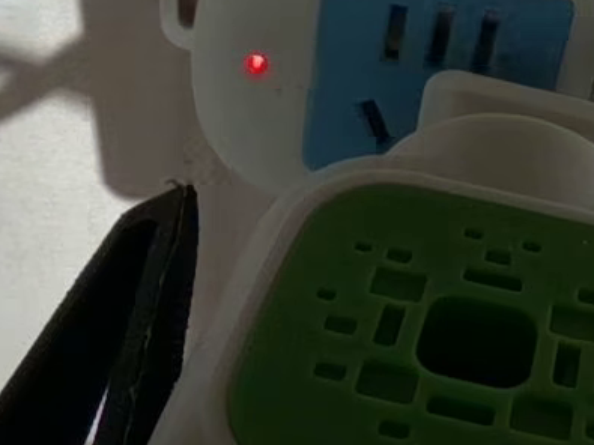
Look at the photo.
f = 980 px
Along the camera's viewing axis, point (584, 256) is 9.4 cm out.
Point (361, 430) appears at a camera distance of 8.1 cm.
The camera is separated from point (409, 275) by 9.2 cm.
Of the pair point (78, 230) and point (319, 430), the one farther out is point (78, 230).
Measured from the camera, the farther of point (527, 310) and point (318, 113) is point (318, 113).
